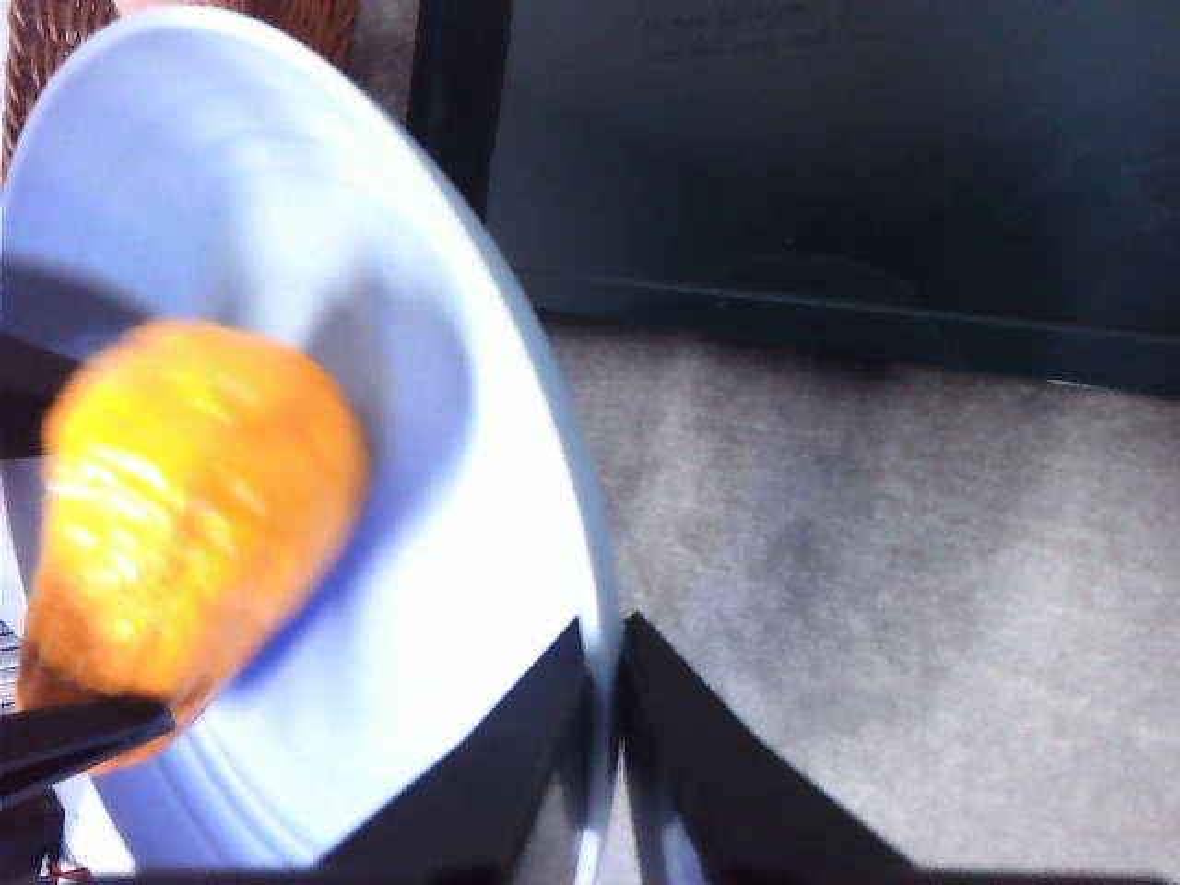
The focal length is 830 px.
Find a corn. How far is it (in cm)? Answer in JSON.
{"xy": [187, 517], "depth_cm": 12.5}
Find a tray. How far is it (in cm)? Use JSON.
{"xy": [832, 166], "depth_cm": 18.3}
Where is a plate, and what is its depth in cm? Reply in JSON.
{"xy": [478, 552], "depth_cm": 13.2}
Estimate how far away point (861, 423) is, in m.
0.180
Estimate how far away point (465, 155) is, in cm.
25.9
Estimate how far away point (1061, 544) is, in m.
0.156
